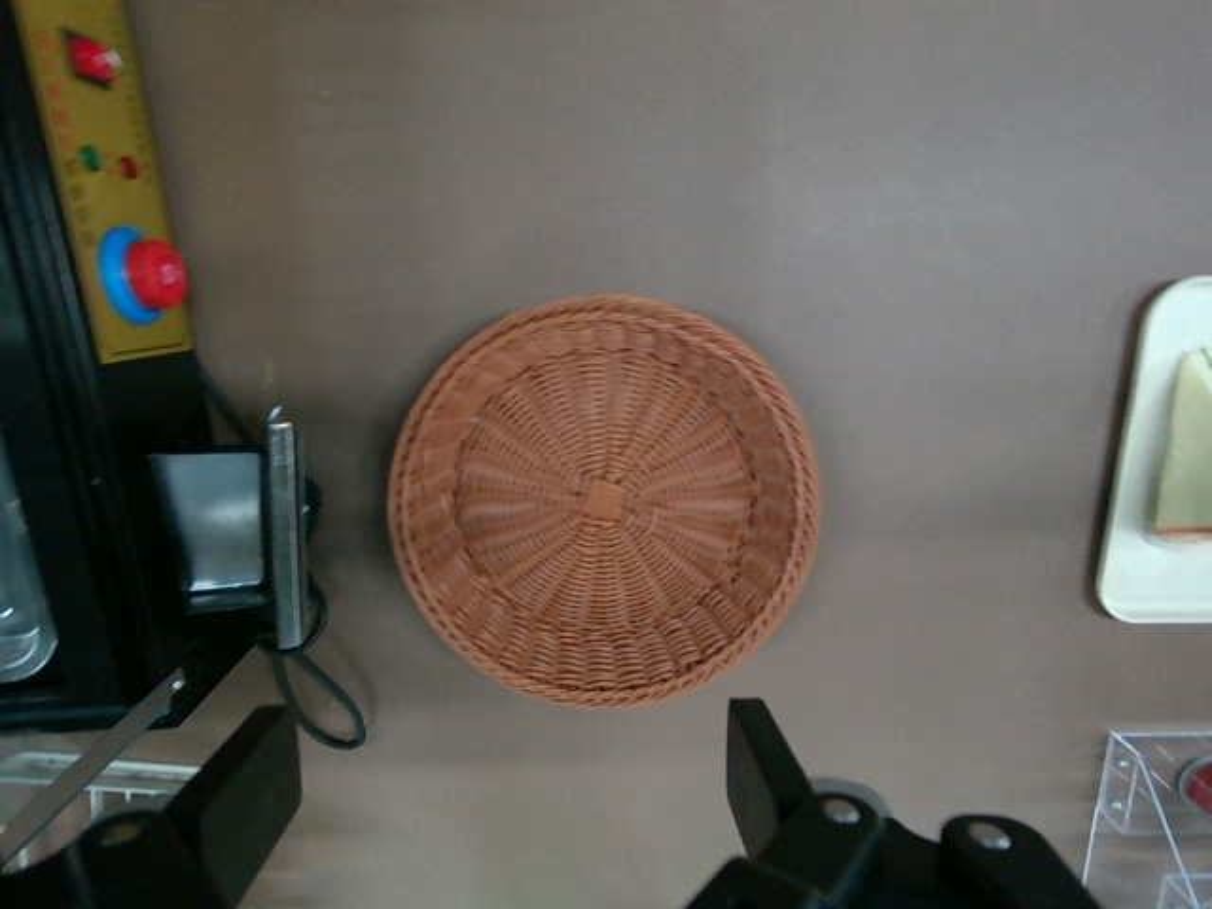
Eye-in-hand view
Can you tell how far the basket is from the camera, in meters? Roughly 0.536 m.
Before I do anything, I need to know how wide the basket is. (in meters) Roughly 0.290 m.
